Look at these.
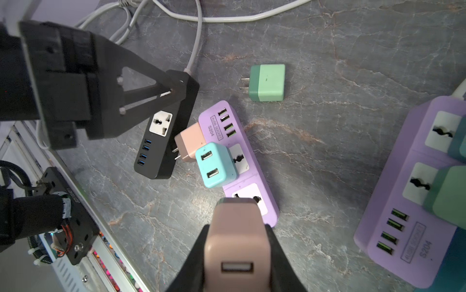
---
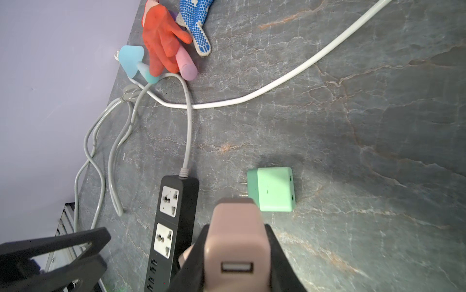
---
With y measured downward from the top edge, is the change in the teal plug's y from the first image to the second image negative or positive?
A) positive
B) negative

A

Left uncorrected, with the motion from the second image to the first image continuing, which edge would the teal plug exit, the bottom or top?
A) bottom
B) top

B

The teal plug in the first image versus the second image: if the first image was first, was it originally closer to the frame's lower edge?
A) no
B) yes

A

